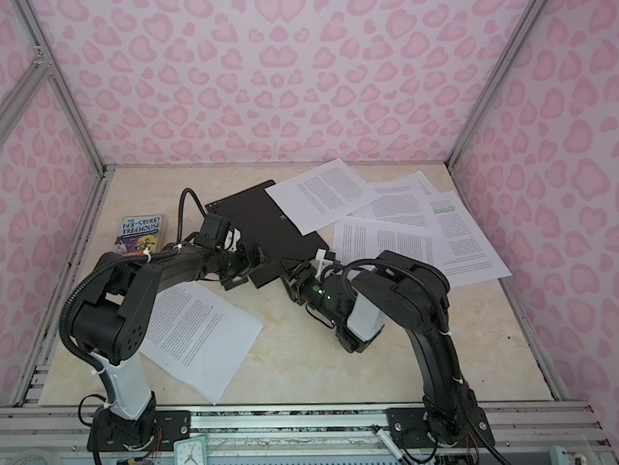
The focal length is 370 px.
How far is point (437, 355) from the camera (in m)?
0.60
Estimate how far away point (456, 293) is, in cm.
94.8
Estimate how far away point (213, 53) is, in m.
0.98
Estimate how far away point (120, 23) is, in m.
0.91
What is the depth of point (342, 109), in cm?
111.4
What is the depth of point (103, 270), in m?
0.48
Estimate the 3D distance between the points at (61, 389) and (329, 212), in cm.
80.1
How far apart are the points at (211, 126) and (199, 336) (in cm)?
61.9
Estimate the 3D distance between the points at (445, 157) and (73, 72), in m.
1.19
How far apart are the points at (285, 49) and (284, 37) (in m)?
0.03
